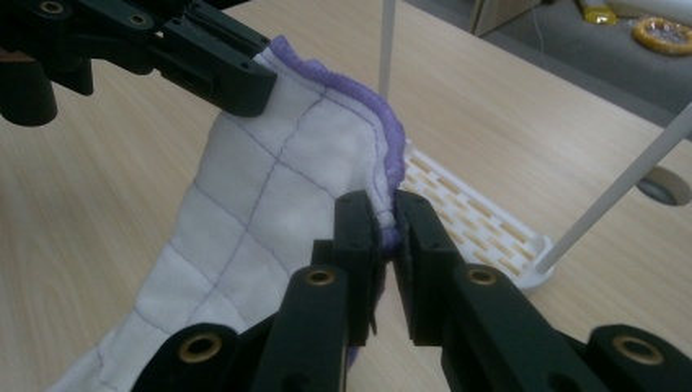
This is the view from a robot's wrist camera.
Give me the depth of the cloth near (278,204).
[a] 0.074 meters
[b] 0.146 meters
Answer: [b] 0.146 meters
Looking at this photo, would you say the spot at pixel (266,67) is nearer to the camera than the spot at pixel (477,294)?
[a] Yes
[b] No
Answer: [b] No
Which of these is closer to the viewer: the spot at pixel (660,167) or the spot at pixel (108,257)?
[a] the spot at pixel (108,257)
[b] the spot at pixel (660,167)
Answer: [a] the spot at pixel (108,257)
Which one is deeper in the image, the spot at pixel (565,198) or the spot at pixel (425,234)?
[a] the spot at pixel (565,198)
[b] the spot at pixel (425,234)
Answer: [a] the spot at pixel (565,198)
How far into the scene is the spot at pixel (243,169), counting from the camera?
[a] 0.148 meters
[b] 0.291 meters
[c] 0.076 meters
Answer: [a] 0.148 meters
